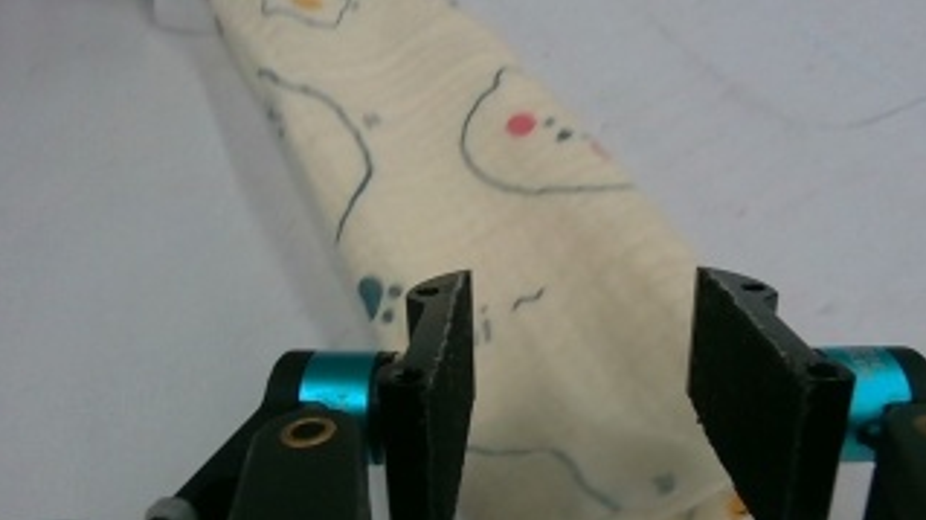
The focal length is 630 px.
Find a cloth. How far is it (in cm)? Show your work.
Location: (463, 175)
Opposite edges: (361, 293), (614, 163)
Apparent size = √((614 - 361)² + (293 - 163)²) = 284 px
Actual size ≈ 6.5 cm
Depth = focal length × actual size / apparent size = 630 × 6.5 / 284 = 14.4 cm
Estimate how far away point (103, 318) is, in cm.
16.7
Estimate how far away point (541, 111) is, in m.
0.160
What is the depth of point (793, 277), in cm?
15.6
